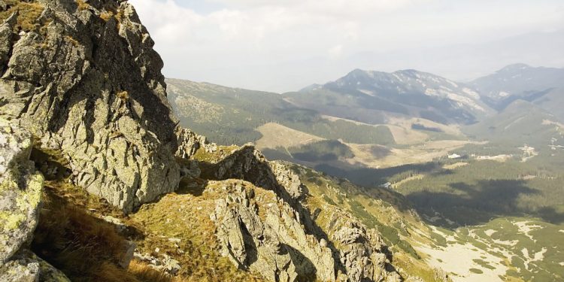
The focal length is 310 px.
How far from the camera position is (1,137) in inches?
340

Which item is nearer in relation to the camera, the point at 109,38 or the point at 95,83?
the point at 95,83

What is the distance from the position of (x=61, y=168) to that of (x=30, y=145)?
21.9 meters

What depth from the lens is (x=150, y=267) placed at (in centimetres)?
1861

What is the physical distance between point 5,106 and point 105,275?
79.6ft

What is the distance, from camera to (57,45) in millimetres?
30422

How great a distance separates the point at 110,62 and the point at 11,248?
35.6 metres

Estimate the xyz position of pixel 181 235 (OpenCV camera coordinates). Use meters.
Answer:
(-9.49, 8.96, 29.47)

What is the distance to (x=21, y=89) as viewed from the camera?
27.3m

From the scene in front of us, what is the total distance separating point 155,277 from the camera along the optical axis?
15148 millimetres

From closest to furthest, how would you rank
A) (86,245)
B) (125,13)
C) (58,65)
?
(86,245) → (58,65) → (125,13)

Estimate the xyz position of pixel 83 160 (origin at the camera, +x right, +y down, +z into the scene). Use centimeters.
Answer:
(-1836, 181, 2878)

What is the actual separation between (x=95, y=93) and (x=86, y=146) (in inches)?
243

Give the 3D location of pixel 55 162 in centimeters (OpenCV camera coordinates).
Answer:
(-1982, 191, 2725)

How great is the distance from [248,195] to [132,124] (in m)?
16.6

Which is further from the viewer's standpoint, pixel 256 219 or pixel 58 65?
pixel 256 219

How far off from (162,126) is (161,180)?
1250 centimetres

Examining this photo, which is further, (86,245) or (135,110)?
(135,110)

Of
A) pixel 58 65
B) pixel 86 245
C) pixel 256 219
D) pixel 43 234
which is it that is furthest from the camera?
pixel 256 219

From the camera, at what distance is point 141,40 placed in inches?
1794

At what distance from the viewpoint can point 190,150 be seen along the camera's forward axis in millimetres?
69688

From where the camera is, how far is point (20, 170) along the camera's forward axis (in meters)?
8.66

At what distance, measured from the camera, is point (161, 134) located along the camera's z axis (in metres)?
44.2
